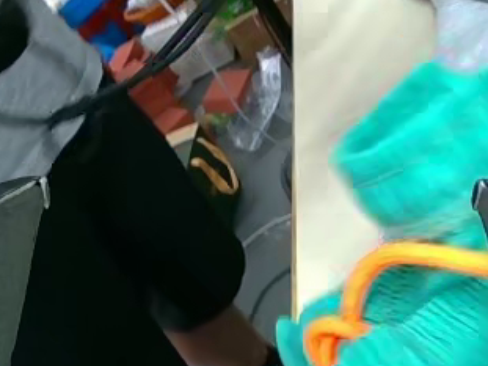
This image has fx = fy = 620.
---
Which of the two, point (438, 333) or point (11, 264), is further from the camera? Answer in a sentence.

Comparing how far point (438, 333) and point (11, 264) are from the camera, the farther is point (438, 333).

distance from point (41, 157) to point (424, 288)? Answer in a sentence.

Point (41, 157) and point (424, 288) are 39.8 cm apart.

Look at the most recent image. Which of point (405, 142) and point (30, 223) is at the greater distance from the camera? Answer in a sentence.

When point (405, 142) and point (30, 223) are compared by camera distance, the farther is point (405, 142).

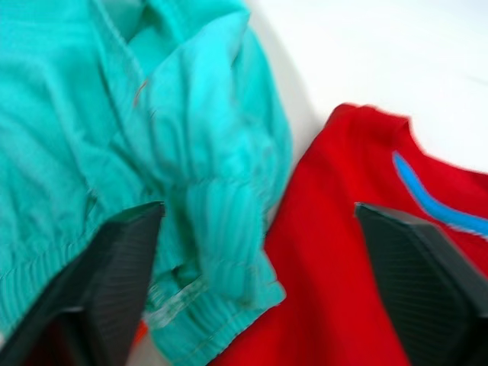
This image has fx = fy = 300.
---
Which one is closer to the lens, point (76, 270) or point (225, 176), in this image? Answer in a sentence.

Between point (76, 270) and point (225, 176), the one closer to the camera is point (76, 270).

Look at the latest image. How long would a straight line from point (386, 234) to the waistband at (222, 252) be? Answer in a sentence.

As the crow flies, point (386, 234) to the waistband at (222, 252) is 5.0 cm.

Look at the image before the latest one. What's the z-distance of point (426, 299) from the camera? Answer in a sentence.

Point (426, 299) sits 19.9 cm from the camera.

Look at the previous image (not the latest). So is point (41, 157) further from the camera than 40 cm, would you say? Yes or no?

yes

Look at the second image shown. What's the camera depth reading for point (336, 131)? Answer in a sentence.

The range from the camera to point (336, 131) is 18.1 cm.

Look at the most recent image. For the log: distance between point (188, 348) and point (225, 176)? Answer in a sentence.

Going straight from point (188, 348) to point (225, 176) covers 6.9 cm.

